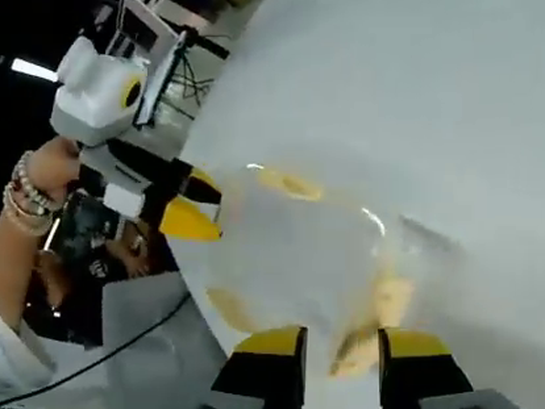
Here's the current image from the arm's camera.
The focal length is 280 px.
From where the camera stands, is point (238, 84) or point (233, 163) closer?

point (233, 163)

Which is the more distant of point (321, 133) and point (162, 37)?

point (162, 37)

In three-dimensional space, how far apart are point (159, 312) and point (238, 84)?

46.9 centimetres

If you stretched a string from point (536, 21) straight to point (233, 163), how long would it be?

44.1 centimetres

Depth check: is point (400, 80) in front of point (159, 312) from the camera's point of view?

yep

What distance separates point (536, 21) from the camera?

11.5 centimetres

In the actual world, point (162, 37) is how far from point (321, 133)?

67.1 centimetres

